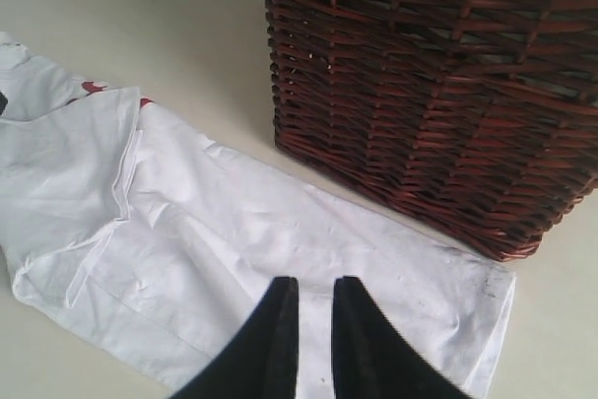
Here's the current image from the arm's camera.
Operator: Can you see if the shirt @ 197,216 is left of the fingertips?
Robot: yep
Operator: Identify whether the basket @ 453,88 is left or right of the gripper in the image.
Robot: right
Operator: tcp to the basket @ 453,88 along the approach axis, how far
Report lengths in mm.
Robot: 218 millimetres
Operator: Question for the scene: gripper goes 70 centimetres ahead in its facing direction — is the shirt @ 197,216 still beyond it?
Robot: nope
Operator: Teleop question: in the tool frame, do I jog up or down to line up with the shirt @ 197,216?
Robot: down
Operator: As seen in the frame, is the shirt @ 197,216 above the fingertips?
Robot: yep
